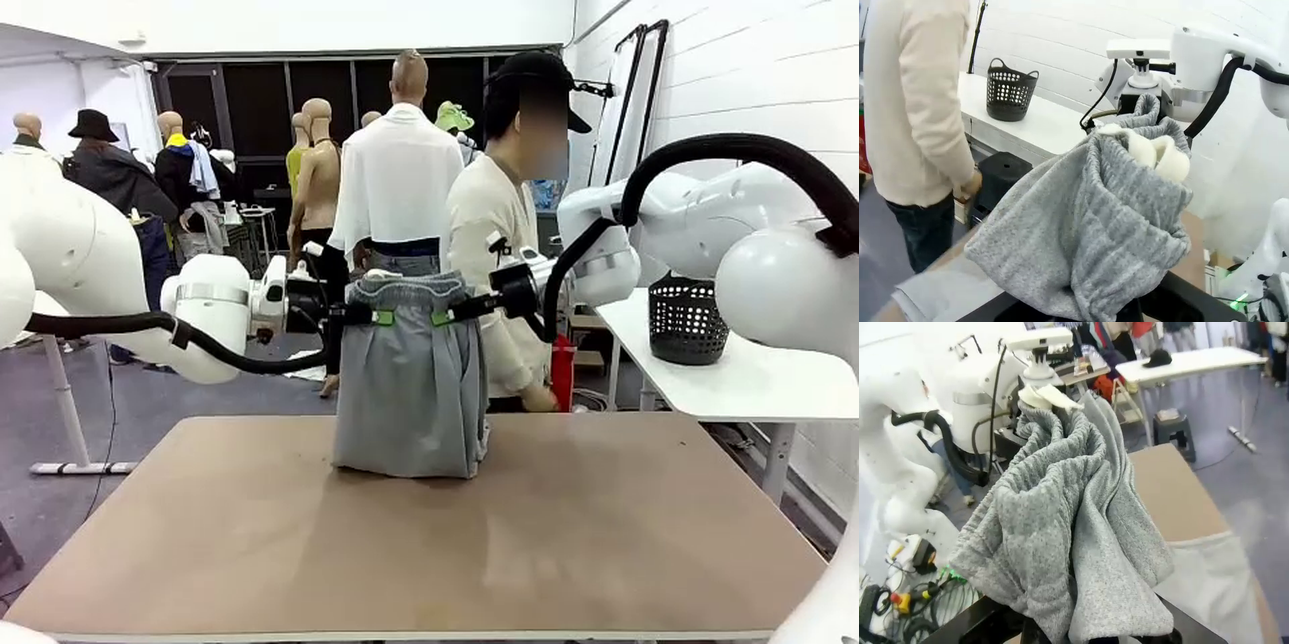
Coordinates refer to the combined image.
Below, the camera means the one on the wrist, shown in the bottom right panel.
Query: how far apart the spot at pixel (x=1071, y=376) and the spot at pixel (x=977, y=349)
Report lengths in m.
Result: Estimated: 1.046 m.
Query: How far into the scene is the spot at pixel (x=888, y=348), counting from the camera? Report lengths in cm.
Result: About 227.6 cm from the camera.
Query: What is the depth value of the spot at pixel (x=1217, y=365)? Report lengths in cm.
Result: 130.5 cm or so.
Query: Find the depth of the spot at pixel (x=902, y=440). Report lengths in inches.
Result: Around 91.6 in.
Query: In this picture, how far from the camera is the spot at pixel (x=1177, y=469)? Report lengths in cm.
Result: Close to 65.1 cm.
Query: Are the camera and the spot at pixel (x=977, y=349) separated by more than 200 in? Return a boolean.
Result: false
